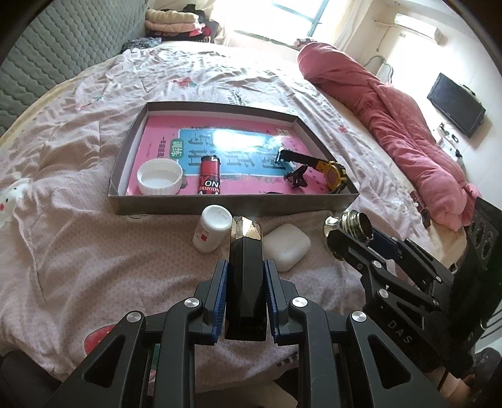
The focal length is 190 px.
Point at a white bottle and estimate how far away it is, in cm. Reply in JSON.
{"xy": [212, 229], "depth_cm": 15.2}
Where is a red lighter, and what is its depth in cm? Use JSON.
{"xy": [209, 175], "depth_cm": 21.3}
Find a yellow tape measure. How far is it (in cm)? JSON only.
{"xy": [333, 171], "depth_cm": 25.8}
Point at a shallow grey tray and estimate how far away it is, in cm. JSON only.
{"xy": [232, 201], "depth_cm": 18.3}
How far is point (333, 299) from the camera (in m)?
0.18
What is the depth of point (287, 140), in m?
0.34
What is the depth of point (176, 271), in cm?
15.5
